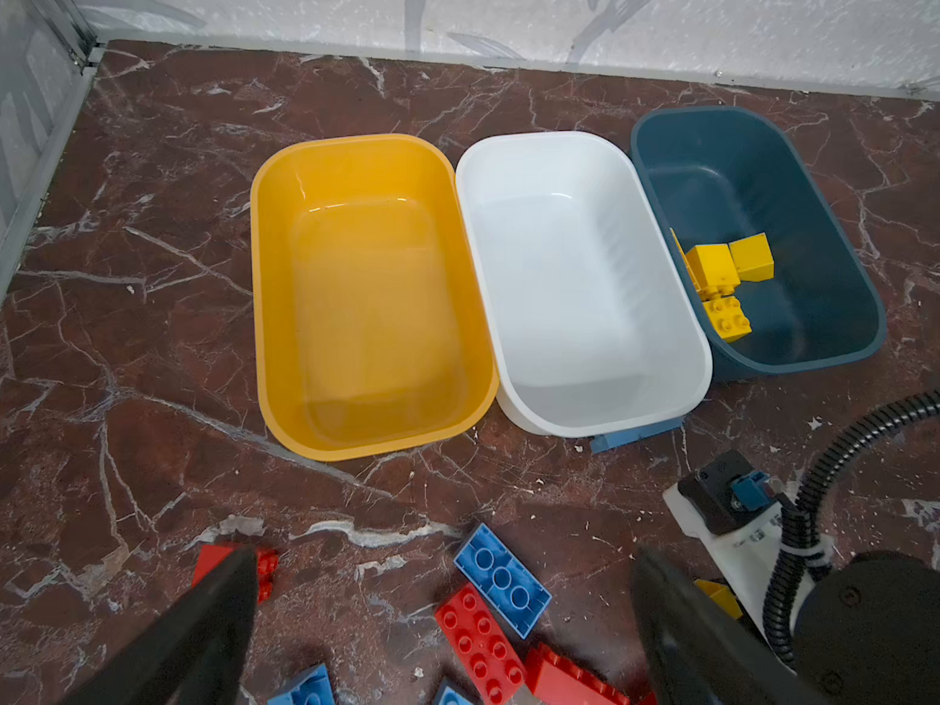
Left/right direction to push the yellow brick at pixel (753, 260) to the blue lego at pixel (503, 580): left.
Compared with the yellow brick at pixel (753, 260), the red lego at pixel (467, 623) sits to the left in the photo.
Toward the white tub at pixel (600, 344), the red lego at pixel (467, 623) must move in the image in this vertical direction: up.
The horizontal direction the white tub at pixel (600, 344) must move in the image to reach the yellow brick at pixel (753, 260) is right.
Considering only the image's vertical axis, the way the white tub at pixel (600, 344) lies from the blue lego at pixel (503, 580) is up.
